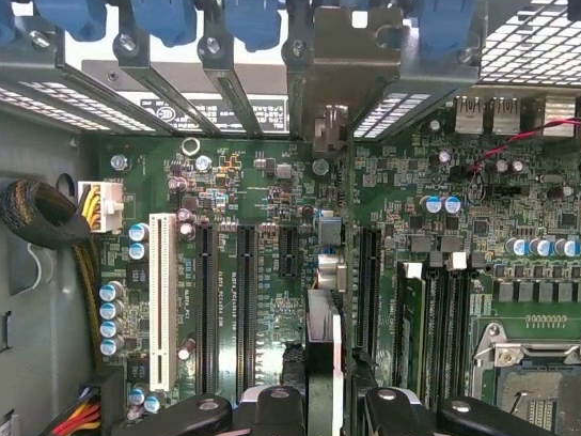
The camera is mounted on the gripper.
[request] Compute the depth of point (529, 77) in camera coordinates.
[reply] roughly 165 mm
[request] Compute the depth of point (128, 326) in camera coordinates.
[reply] roughly 213 mm
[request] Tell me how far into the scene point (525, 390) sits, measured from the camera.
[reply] roughly 213 mm
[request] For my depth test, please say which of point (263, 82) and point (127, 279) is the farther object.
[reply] point (127, 279)
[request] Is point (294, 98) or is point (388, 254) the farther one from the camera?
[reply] point (388, 254)
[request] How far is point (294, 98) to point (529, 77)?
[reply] roughly 101 mm
